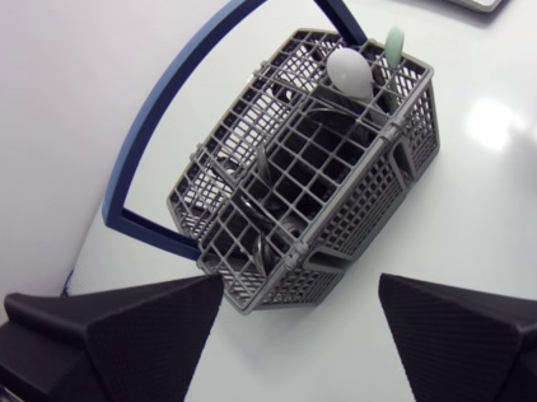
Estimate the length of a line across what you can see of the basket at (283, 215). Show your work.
Physical span ≈ 17.7 cm
Opposite edges: (230, 108), (382, 226)
Span in pixels = √((382 − 230)² + (226 − 108)²) = 192 px
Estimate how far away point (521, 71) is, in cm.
23.6
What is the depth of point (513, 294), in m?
0.20
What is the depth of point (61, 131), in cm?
46.5
